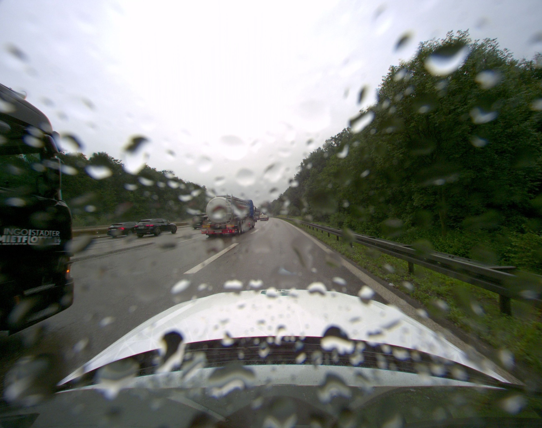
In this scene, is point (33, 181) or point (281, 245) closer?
point (33, 181)

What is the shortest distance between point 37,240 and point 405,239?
14986mm

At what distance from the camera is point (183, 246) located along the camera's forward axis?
10718 millimetres

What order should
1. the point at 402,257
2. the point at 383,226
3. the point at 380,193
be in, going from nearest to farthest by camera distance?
the point at 402,257, the point at 380,193, the point at 383,226

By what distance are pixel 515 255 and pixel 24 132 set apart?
1239 cm

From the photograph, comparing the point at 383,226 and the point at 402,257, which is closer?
the point at 402,257

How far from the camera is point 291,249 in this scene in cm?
878

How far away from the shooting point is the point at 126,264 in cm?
678

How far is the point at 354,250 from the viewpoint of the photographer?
770 cm

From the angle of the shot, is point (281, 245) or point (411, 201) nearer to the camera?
point (281, 245)

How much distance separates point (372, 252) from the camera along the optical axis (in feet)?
23.6

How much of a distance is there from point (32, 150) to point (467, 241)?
1353cm

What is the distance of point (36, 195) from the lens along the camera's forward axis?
2539 millimetres

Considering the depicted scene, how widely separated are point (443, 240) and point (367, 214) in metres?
8.29

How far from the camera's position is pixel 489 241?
9.00 metres

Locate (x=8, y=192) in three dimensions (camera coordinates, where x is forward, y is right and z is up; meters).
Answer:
(2.28, -2.99, 0.23)

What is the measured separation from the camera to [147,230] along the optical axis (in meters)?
17.5

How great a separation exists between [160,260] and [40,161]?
540 cm

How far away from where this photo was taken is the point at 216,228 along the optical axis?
14.7m

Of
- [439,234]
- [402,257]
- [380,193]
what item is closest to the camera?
[402,257]

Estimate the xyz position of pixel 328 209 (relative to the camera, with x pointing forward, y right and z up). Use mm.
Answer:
(35771, 9399, 509)

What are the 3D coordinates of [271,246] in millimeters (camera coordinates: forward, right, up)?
(9738, -136, -1598)

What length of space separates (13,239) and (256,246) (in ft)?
26.3
